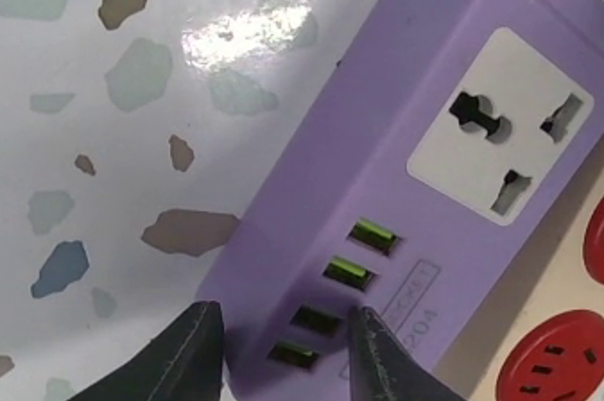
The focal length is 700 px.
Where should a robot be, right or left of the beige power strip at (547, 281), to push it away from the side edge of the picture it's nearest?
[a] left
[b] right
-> b
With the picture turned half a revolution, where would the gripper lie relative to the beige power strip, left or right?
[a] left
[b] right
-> b
